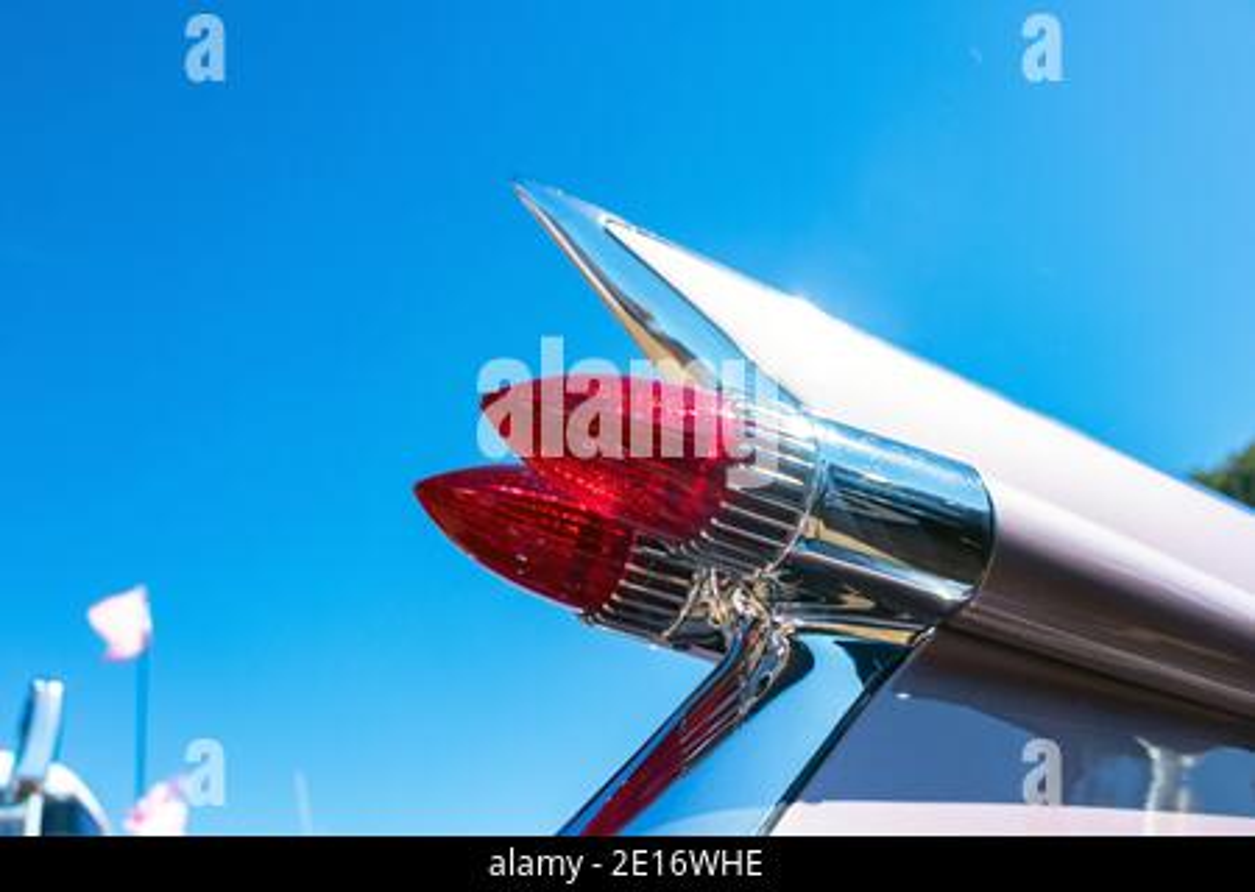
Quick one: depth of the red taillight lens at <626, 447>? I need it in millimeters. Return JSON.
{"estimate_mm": 898}
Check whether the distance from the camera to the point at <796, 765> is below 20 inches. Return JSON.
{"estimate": false}
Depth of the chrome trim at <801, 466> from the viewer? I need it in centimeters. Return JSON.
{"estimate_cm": 91.8}
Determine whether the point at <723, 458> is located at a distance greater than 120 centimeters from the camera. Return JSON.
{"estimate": false}
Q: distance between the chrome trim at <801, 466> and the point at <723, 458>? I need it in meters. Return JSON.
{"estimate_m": 0.042}
